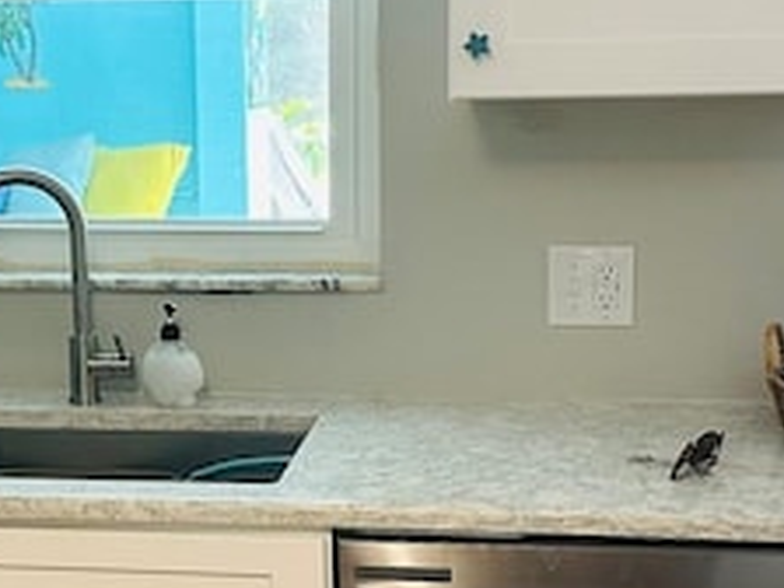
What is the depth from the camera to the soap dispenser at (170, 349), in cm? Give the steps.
Opposite edges: (162, 306), (201, 395)
Real size across the view: about 14.2 cm
Size in pixels = sqrt((201 - 162)^2 + (395 - 306)^2) = 97 px
Focal length: about 1720 px
Depth = focal length * real size / size in pixels = 1720 * 14.2 / 97 = 251.8 cm
